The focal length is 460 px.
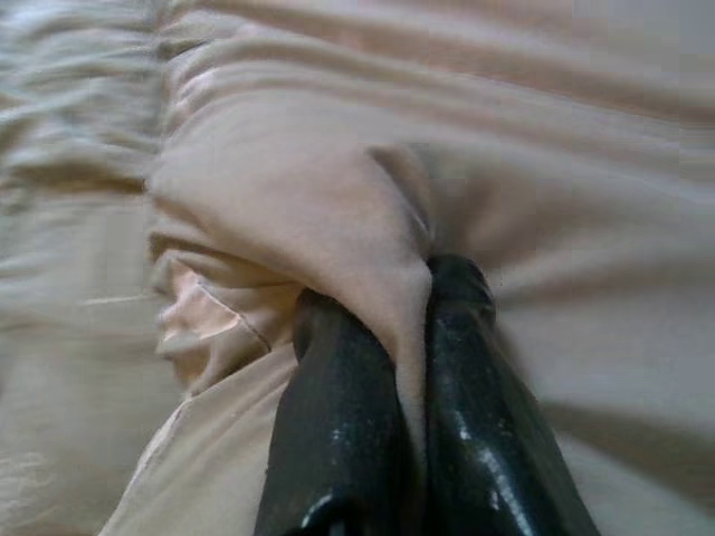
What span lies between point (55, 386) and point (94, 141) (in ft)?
0.626

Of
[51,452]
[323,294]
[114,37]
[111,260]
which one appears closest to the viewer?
[323,294]

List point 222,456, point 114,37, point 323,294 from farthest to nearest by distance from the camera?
point 114,37 > point 222,456 > point 323,294

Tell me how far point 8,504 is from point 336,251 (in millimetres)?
303

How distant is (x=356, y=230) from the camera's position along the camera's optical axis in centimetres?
7.7

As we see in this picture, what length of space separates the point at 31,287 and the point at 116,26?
257 millimetres

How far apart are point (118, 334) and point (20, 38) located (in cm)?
30.1

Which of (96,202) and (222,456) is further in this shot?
(96,202)

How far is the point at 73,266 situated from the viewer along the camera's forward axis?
313 mm

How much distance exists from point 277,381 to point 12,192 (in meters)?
0.340

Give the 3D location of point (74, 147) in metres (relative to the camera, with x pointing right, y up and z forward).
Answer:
(-0.223, 0.093, 0.346)

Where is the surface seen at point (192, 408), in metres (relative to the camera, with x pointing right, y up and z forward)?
(-0.042, -0.035, 0.111)

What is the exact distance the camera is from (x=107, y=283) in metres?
0.309

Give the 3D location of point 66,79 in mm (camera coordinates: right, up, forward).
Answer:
(-249, 159, 375)

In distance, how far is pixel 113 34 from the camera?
403 millimetres

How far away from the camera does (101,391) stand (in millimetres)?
281

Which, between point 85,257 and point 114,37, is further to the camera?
point 114,37

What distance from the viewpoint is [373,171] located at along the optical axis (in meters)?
0.091

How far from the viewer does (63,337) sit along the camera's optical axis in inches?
11.51

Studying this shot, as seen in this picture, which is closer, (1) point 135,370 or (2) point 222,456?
(2) point 222,456

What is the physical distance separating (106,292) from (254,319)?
0.800 ft

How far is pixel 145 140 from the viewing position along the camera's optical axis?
0.360m

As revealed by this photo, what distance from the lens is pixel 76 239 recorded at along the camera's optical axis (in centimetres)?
32.2
